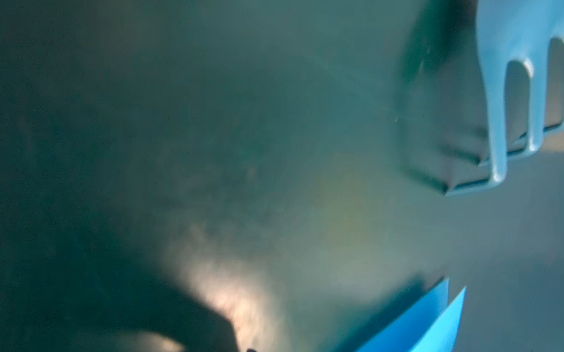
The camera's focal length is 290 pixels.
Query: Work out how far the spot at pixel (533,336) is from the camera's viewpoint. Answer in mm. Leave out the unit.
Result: 305
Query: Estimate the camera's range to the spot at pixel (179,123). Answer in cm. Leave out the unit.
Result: 7.3
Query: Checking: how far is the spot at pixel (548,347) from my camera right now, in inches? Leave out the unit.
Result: 13.7
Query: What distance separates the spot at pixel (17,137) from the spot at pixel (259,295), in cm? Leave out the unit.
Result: 8.1
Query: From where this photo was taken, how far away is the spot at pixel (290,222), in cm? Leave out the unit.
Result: 10.2
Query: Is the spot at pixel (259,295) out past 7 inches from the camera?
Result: No.
